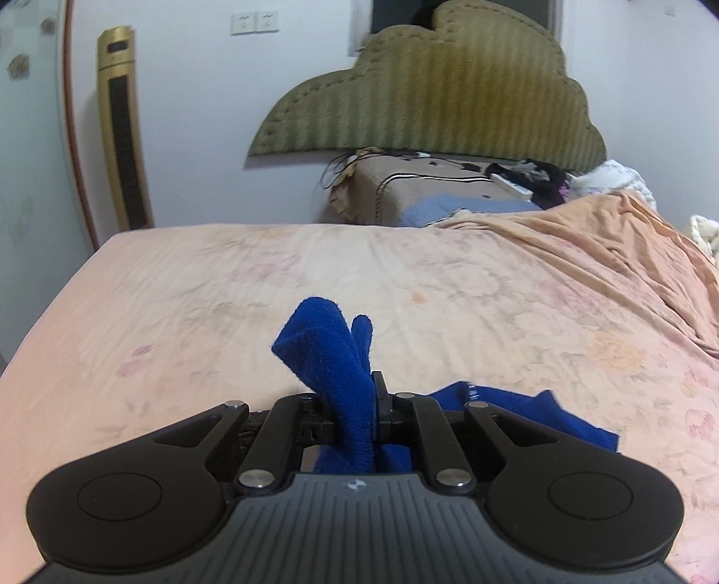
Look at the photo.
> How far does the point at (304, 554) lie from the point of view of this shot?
42 mm.
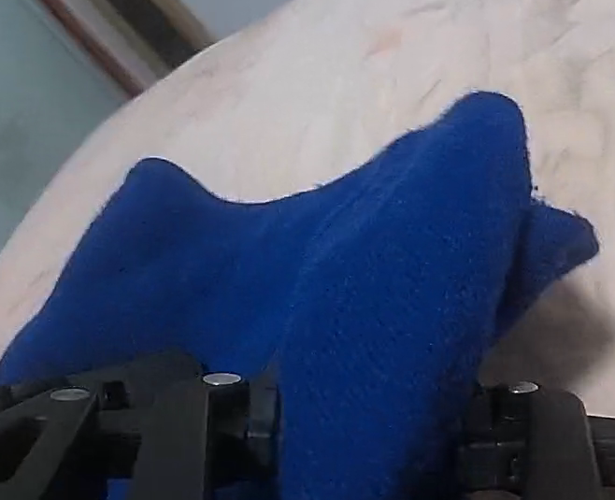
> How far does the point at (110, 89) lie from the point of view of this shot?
1628 mm.
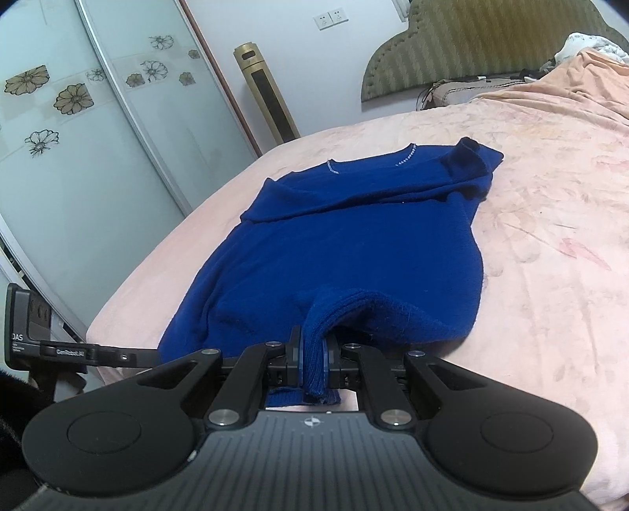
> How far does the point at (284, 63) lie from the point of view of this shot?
1416 mm.
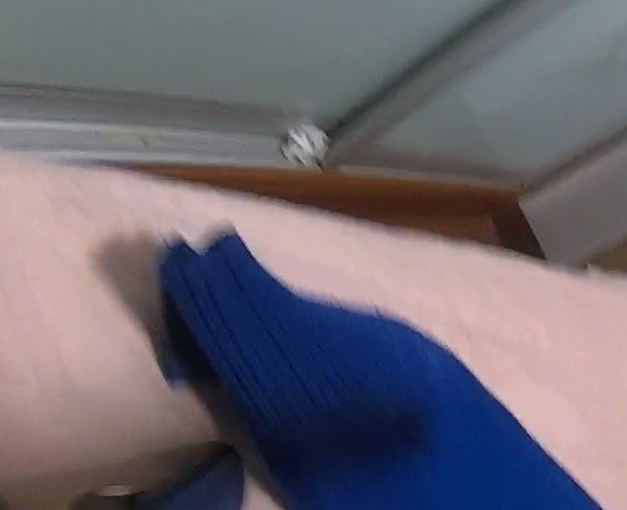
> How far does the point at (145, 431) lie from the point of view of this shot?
129 mm.
